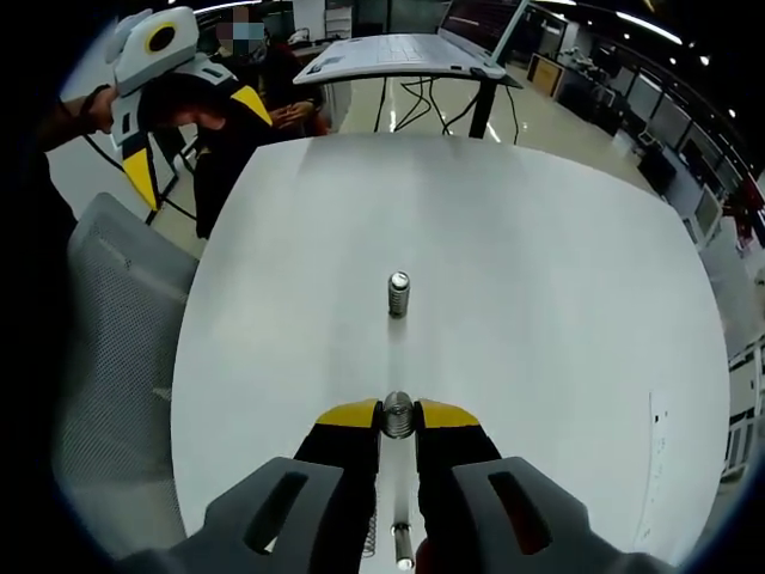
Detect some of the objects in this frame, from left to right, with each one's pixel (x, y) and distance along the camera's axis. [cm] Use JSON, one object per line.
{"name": "silver metal cylinder", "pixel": [398, 282], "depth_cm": 17.2}
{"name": "silver metal cylinder", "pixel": [398, 408], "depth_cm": 11.0}

